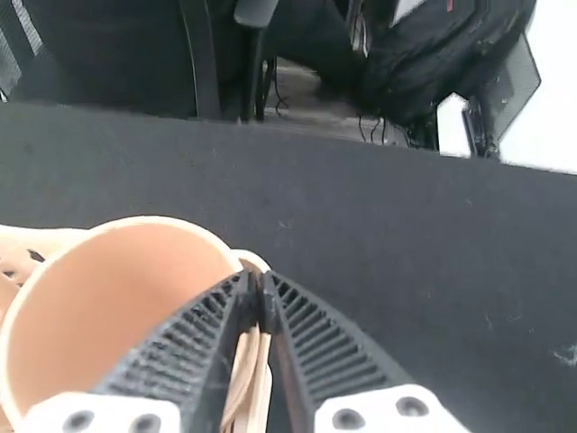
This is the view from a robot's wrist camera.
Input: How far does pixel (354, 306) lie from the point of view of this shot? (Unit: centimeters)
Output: 30
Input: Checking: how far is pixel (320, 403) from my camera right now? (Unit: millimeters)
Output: 81
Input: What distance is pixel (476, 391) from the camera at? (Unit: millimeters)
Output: 275
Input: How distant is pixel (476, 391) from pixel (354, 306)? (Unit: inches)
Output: 4
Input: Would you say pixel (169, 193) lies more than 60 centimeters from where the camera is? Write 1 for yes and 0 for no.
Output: 0
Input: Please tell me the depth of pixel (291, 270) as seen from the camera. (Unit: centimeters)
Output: 31
